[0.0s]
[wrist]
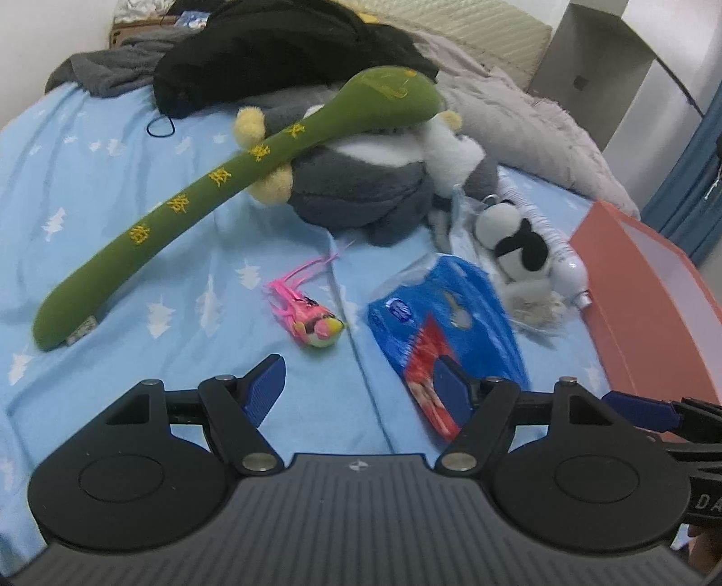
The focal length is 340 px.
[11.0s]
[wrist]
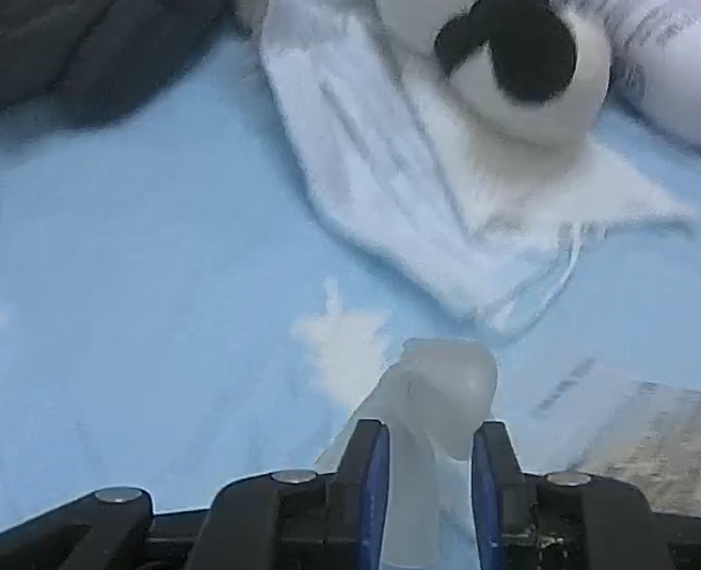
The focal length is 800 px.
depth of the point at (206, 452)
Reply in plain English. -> About 8.4 inches.
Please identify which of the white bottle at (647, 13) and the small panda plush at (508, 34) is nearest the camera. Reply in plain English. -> The small panda plush sits closer.
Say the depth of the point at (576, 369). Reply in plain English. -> The camera is 9.6 inches from the point at (576, 369).
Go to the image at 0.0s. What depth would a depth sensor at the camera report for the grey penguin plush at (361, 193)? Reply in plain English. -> That's 11.4 inches.
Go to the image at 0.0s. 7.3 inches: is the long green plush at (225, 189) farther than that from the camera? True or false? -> True
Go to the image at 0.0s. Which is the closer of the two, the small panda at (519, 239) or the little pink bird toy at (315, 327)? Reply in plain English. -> The little pink bird toy, by the look of it.
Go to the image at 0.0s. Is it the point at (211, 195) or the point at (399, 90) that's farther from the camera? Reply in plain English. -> The point at (399, 90) is further.
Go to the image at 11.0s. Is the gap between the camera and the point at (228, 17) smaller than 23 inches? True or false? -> True
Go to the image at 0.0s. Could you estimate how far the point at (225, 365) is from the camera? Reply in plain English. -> Somewhere near 8.1 inches.
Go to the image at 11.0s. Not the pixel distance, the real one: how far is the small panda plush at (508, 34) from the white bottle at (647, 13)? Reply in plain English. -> It comes to 3.5 inches.
